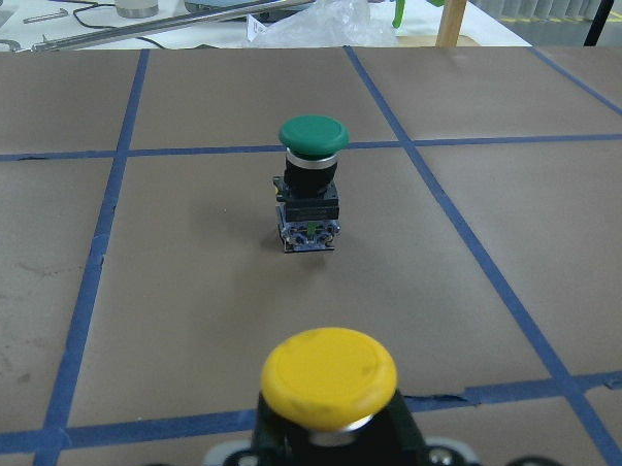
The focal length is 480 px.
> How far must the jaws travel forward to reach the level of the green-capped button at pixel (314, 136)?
around 107 mm
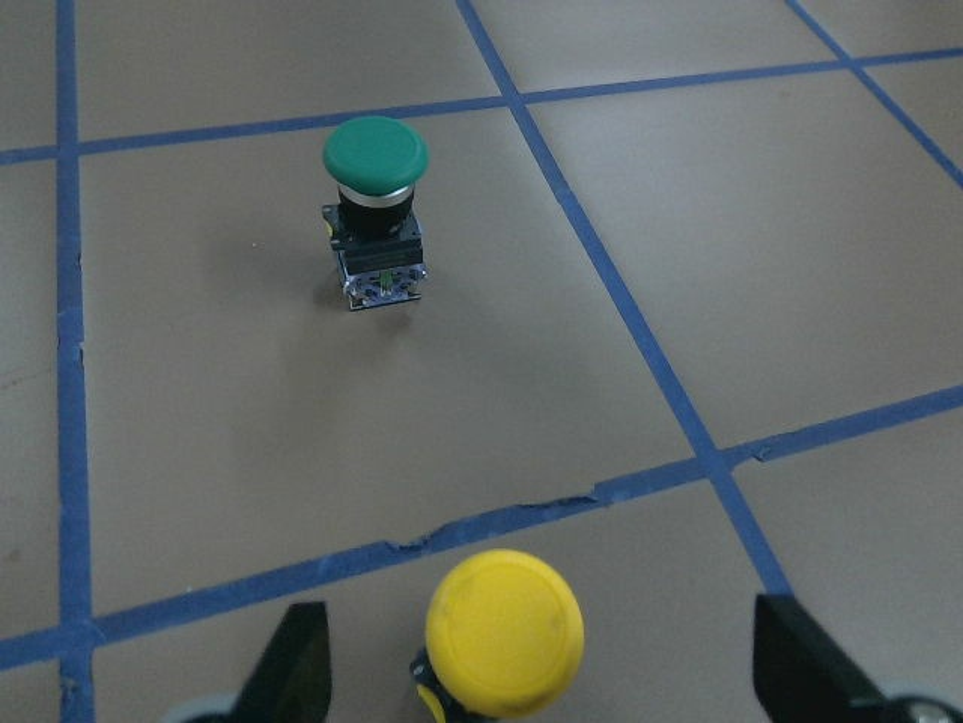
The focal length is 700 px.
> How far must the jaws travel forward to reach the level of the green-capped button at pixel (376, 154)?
around 108 mm
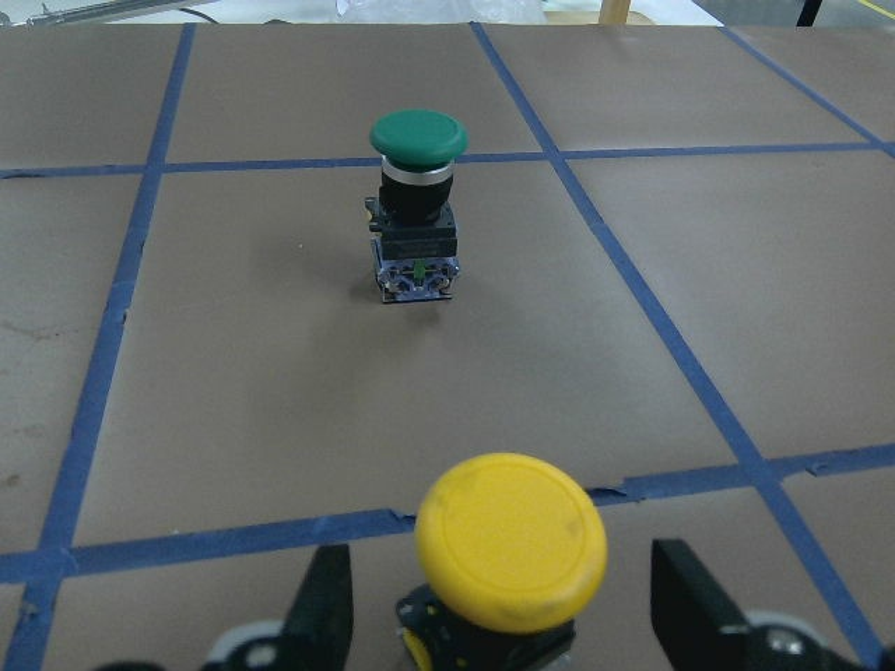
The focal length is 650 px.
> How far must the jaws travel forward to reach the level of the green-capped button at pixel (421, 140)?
around 101 mm
